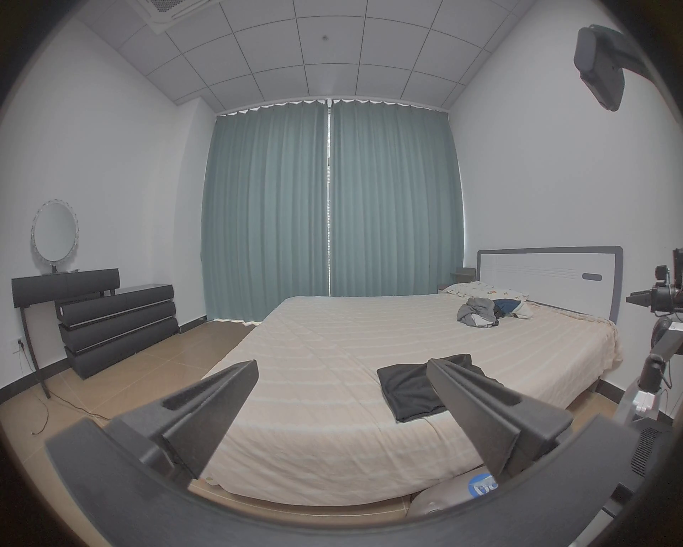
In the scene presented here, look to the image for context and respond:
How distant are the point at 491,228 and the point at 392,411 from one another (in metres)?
2.03

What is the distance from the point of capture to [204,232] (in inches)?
78.18

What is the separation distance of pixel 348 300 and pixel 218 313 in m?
1.72

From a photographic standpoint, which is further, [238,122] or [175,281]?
[238,122]

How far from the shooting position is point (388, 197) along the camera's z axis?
1.99 m

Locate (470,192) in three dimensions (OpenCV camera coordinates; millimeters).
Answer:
(1557, -965, 1806)

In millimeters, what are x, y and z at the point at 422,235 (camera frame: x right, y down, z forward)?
(965, -449, 2030)

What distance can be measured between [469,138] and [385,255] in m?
1.80

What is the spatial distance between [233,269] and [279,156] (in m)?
1.46

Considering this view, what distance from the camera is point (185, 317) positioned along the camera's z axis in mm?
1729

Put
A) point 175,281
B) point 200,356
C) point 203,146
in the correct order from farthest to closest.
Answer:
1. point 203,146
2. point 175,281
3. point 200,356

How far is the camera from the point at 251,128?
188.8cm

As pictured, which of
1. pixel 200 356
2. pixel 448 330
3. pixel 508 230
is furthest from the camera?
pixel 508 230

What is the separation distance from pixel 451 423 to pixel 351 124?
2710mm

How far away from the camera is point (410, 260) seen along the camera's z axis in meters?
2.05

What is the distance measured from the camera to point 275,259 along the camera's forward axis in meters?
2.02

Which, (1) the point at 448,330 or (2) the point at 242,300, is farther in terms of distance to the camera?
(2) the point at 242,300

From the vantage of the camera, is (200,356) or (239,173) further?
(239,173)

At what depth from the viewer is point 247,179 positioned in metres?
1.95

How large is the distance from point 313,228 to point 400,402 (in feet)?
6.14

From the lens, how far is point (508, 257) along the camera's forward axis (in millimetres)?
1322

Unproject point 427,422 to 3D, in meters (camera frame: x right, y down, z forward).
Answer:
(0.195, 0.329, 0.318)

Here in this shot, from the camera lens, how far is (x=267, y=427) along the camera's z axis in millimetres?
309
